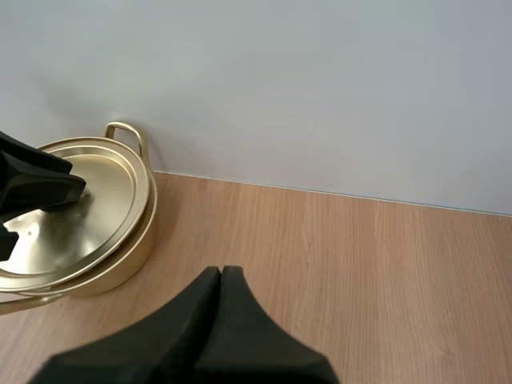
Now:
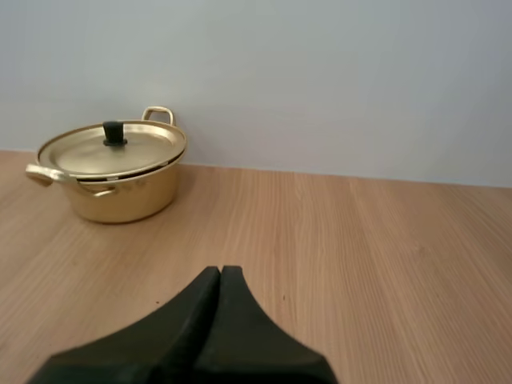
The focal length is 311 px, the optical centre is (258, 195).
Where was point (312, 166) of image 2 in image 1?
[327, 183]
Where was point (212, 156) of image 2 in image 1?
[201, 168]
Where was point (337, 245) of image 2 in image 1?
[340, 335]
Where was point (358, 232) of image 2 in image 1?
[369, 311]
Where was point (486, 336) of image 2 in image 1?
out of view
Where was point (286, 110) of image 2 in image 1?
[291, 127]
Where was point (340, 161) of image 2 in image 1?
[364, 180]
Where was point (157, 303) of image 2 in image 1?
out of view
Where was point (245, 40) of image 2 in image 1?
[223, 41]
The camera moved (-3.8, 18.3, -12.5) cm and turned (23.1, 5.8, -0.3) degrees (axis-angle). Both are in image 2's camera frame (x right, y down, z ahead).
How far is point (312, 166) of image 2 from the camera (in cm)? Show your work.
Same point in image 1: (327, 183)
Lens distortion: small
Without the rotation = (327, 183) rotated by (-23.1, -5.8, 0.3) degrees = (297, 313)
Parallax in y = 313 - 166 = 147 px
Pixels from centre = 313 - 195 = 118 px
Depth = (focal length * move down - pixels from centre * move ahead) / parallax = (311 * 18.3 - 118 * (-12.5)) / 147 = (5691.3 - (-1475)) / 147 = 7166.3 / 147 = 48.8 cm
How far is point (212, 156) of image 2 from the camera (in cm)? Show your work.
Same point in image 1: (201, 168)
Lens distortion: small
Without the rotation = (201, 168) rotated by (-23.1, -5.8, 0.3) degrees = (163, 298)
Parallax in y = 298 - 156 = 142 px
Pixels from centre = 298 - 195 = 103 px
Depth = (focal length * move down - pixels from centre * move ahead) / parallax = (311 * 18.3 - 103 * (-12.5)) / 142 = (5691.3 - (-1287.5)) / 142 = 6978.8 / 142 = 49.1 cm
